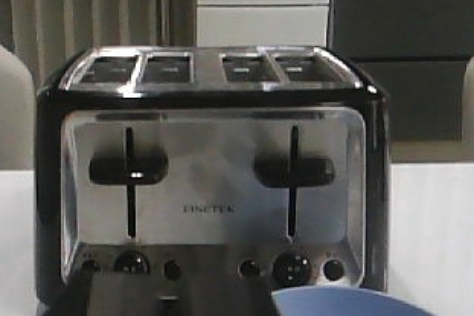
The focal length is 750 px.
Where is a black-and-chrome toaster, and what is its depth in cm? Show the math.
Pixel: (188, 161)
Opposite edges: (36, 176), (388, 162)
Size in pixels = sqrt((388 - 36)**2 + (176 - 162)**2) = 352 px
Real size ~ 24.7 cm
Distance = focal length * real size / size in pixels = 750 * 24.7 / 352 = 52.6 cm
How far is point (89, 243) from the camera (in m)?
0.544
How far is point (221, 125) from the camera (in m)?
0.517
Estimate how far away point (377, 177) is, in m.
0.522
